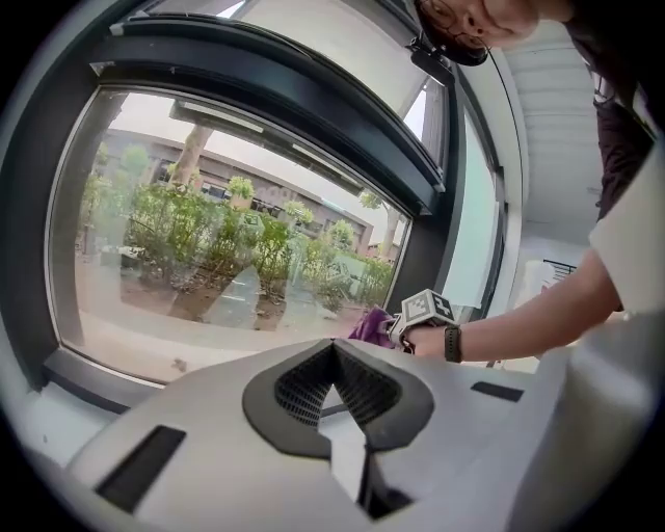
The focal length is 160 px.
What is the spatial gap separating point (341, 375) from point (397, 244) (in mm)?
420

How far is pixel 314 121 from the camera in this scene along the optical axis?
0.627 ft

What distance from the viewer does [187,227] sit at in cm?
20.7

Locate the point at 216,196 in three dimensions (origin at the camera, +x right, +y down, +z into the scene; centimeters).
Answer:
(-19.6, -11.5, 22.0)

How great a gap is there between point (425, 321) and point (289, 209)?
0.323 metres

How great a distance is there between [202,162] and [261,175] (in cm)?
10.9

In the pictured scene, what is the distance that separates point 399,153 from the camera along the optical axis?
266 mm

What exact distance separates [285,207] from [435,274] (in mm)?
394

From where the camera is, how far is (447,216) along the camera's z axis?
0.352 meters

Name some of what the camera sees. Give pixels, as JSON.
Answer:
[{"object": "window glass", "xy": [197, 250]}]

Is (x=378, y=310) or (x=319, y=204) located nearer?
(x=319, y=204)

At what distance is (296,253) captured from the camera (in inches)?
12.39

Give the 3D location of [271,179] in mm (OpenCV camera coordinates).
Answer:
(-110, -156, 257)

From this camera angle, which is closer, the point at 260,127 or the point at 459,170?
the point at 260,127

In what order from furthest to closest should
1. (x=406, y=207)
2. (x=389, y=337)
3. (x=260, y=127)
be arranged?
(x=406, y=207) → (x=389, y=337) → (x=260, y=127)

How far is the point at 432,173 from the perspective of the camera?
307mm

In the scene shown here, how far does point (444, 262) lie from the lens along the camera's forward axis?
362 mm

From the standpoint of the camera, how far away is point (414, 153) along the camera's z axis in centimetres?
26.7
